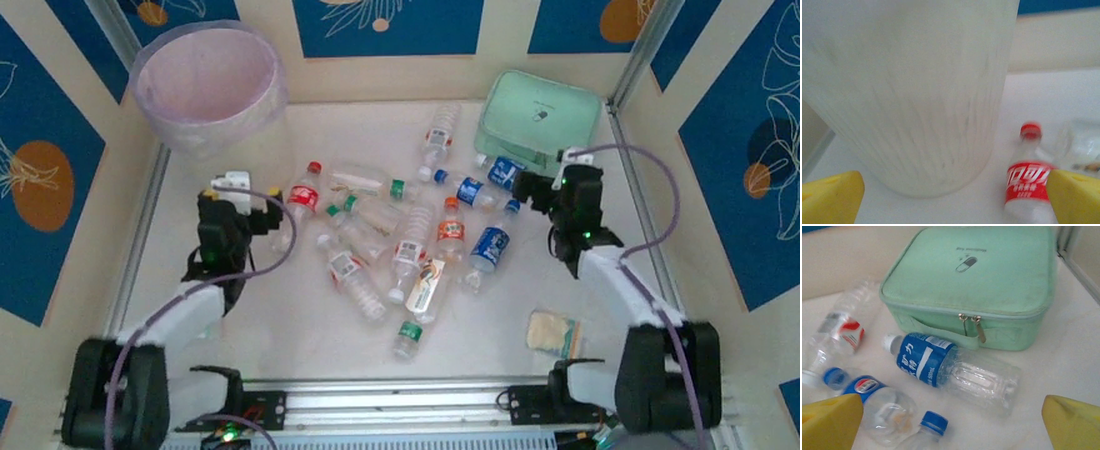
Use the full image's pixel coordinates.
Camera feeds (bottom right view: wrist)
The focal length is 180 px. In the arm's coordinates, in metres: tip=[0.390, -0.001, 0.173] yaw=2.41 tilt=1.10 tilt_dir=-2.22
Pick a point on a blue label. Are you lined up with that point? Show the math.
Blue label: at (926, 359)
Where the gripper would land if lowered vertically: (972, 442)
Offset right in the picture ≈ -0.052 m
Offset up in the picture ≈ 0.089 m
Picture right, in the arm's axes = (cos(yaw), sin(yaw)) = (cos(2.41), sin(2.41)) = (-0.744, 0.668)
Picture up, in the arm's axes = (-sin(yaw), cos(yaw)) = (-0.668, -0.744)
Move = offset right × picture right + offset up × picture up = -0.052 × (-0.744, 0.668) + 0.089 × (-0.668, -0.744) = (-0.021, -0.101) m
Target = tip + move = (0.390, -0.001) + (-0.021, -0.101) = (0.369, -0.102) m
Distance to move = √((-0.021)² + (-0.101)²) = 0.103 m
Lined up (within 0.02 m)? 0.103 ≥ 0.02, so no
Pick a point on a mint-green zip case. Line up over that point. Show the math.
Mint-green zip case: at (974, 286)
Where the gripper would land if lowered vertically: (972, 442)
Offset right in the picture ≈ 0.018 m
Offset up in the picture ≈ 0.182 m
Picture right, in the arm's axes = (cos(yaw), sin(yaw)) = (cos(2.41), sin(2.41)) = (-0.744, 0.668)
Picture up, in the arm's axes = (-sin(yaw), cos(yaw)) = (-0.668, -0.744)
Move = offset right × picture right + offset up × picture up = 0.018 × (-0.744, 0.668) + 0.182 × (-0.668, -0.744) = (-0.135, -0.123) m
Target = tip + move = (0.390, -0.001) + (-0.135, -0.123) = (0.255, -0.124) m
Distance to move = √((-0.135)² + (-0.123)²) = 0.183 m
Lined up before moving (within 0.02 m)? 0.183 ≥ 0.02, so no
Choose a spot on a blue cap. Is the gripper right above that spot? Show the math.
Blue cap: at (835, 378)
Where the gripper would land if lowered vertically: (972, 442)
Offset right in the picture ≈ -0.208 m
Offset up in the picture ≈ 0.086 m
Picture right, in the arm's axes = (cos(yaw), sin(yaw)) = (cos(2.41), sin(2.41)) = (-0.744, 0.668)
Picture up, in the arm's axes = (-sin(yaw), cos(yaw)) = (-0.668, -0.744)
Move = offset right × picture right + offset up × picture up = -0.208 × (-0.744, 0.668) + 0.086 × (-0.668, -0.744) = (0.097, -0.203) m
Target = tip + move = (0.390, -0.001) + (0.097, -0.203) = (0.487, -0.204) m
Distance to move = √(0.097² + (-0.203)²) = 0.225 m
Lined up (within 0.02 m)? 0.225 ≥ 0.02, so no
